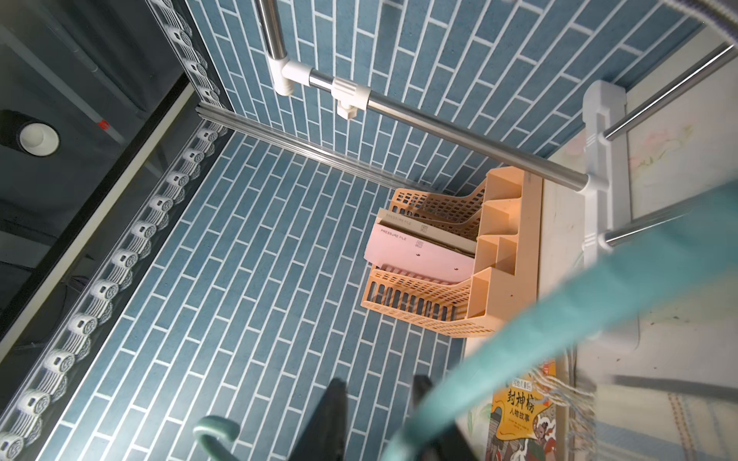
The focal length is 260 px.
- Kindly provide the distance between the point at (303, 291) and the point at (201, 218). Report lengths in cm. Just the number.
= 34.4
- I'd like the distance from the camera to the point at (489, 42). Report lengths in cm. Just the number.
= 43.8
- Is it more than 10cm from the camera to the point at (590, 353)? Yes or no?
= Yes.
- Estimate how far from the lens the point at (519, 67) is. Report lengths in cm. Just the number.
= 45.6
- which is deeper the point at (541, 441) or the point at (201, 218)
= point at (201, 218)
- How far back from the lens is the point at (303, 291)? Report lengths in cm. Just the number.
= 70.7
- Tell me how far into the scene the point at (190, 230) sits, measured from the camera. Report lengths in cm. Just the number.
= 70.6
